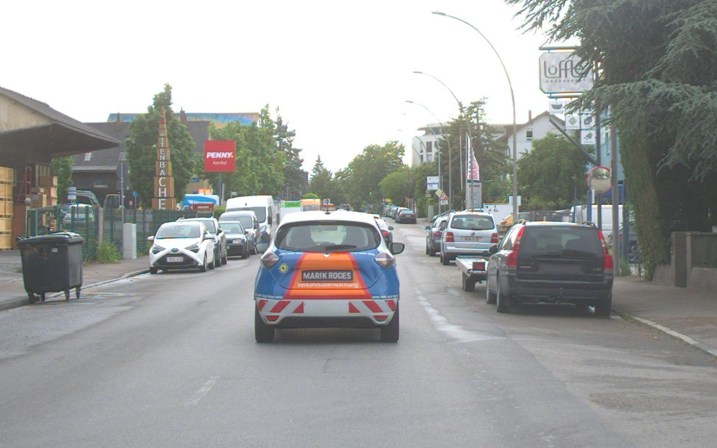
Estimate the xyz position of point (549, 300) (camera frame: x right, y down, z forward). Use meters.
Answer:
(2.96, 1.17, 25.63)

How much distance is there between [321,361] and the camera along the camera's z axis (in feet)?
59.6

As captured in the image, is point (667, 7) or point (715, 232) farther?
point (715, 232)

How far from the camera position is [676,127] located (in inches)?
1133

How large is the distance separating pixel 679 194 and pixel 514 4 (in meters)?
6.69

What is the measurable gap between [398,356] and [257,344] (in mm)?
2237

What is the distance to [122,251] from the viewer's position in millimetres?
52467

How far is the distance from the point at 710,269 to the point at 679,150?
2902 mm

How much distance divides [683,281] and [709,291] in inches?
123

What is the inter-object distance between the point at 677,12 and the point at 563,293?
5978 mm

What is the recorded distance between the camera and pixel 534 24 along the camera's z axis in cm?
2883

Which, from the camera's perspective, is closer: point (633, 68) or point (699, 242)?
point (633, 68)

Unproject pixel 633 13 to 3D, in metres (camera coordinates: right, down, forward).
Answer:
(4.68, -3.56, 28.13)

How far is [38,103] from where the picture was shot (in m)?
69.6

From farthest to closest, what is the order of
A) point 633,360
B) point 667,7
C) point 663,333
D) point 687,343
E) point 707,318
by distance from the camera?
point 667,7
point 707,318
point 663,333
point 687,343
point 633,360

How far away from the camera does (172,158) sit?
253ft

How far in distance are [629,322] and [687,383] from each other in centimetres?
919

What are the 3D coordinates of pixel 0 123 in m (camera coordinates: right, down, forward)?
(-14.94, -4.18, 69.55)

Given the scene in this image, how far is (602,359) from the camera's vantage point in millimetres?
18376

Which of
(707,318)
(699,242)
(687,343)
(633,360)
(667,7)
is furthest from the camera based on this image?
(699,242)

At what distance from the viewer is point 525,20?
28.5 meters

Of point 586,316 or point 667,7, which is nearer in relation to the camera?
point 586,316

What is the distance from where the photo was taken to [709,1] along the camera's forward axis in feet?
93.1
